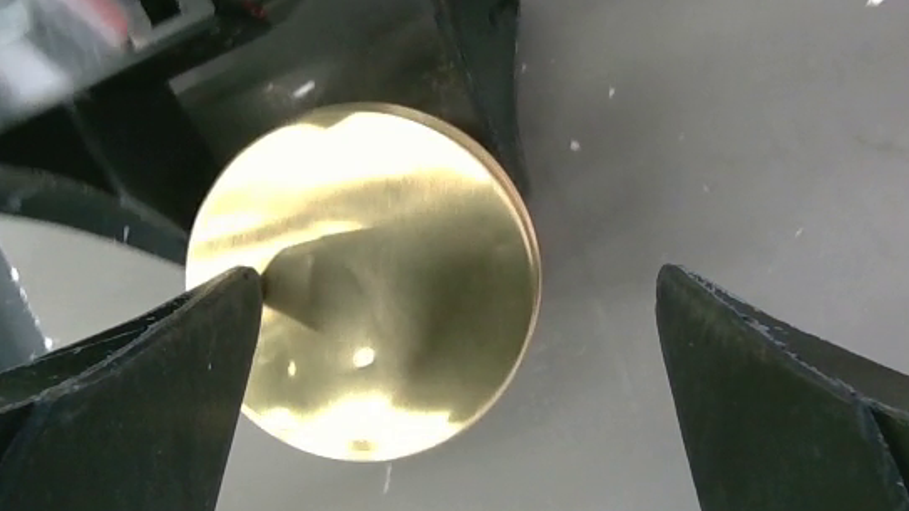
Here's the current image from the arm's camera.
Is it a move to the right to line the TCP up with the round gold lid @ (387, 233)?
No

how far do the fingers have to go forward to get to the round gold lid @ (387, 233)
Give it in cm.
0.8

